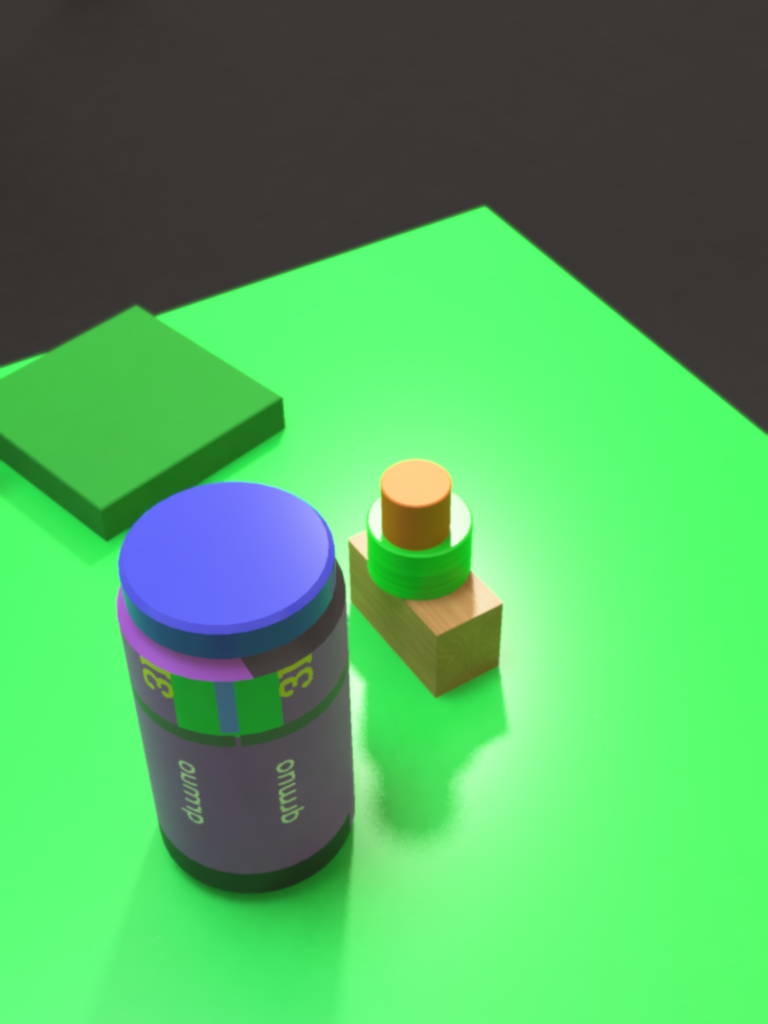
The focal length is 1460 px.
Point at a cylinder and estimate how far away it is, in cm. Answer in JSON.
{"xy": [416, 505], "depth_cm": 55.1}
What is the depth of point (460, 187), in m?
2.41
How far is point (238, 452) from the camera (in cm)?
70.4
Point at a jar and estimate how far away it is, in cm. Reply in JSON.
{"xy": [241, 682], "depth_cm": 44.5}
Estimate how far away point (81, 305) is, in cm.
217.3
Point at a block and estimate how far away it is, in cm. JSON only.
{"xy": [431, 628], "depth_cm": 57.3}
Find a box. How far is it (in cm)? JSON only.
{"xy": [129, 419], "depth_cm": 69.7}
